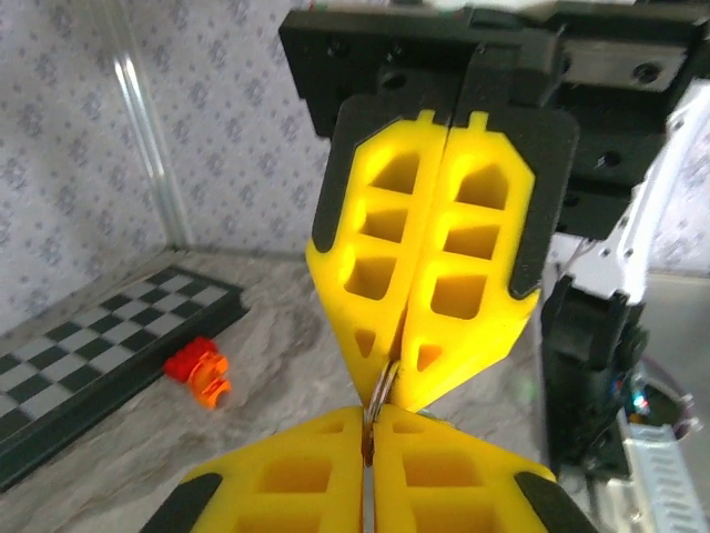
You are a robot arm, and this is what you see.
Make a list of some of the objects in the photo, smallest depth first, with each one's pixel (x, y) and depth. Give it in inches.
checkered chess board: [43, 375], 20.5 in
red and orange toy: [200, 365], 21.7 in

